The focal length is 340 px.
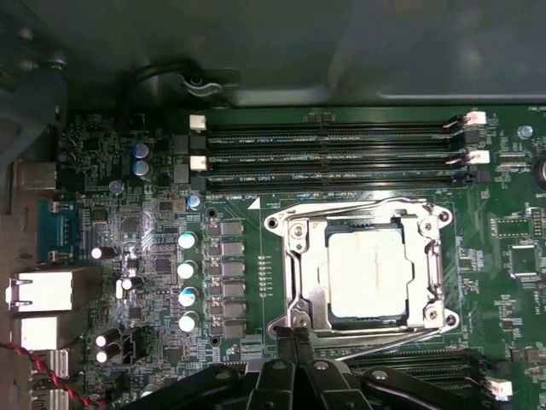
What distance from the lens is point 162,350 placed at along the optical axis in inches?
6.79

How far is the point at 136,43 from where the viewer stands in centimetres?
12.7

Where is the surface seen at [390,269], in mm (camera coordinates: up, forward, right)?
(-31, 173, 60)

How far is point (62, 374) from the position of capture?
0.155m

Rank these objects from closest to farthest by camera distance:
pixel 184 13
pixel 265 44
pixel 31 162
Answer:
pixel 184 13
pixel 265 44
pixel 31 162

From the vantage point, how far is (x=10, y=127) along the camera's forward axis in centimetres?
11.6

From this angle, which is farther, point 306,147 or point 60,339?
point 306,147

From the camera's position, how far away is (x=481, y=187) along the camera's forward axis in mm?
188

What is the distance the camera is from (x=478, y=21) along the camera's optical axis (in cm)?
11.9

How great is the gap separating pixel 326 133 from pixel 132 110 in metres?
0.106

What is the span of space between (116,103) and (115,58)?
4.4cm

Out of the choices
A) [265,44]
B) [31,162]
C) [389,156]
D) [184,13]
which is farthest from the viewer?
[389,156]

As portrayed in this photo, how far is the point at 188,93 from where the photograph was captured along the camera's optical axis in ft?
0.551

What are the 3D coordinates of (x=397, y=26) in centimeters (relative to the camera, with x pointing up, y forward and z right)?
(6.6, 12.2, 4.5)

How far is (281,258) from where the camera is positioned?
17.8cm

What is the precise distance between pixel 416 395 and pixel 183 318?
11.2 cm

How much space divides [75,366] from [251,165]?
0.132m

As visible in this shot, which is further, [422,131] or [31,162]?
[422,131]

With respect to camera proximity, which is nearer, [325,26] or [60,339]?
[325,26]

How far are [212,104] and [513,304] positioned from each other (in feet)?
0.647

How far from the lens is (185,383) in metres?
0.094

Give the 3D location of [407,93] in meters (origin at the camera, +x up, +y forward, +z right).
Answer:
(0.062, 0.179, 0.071)

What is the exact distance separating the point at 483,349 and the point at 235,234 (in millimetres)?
148
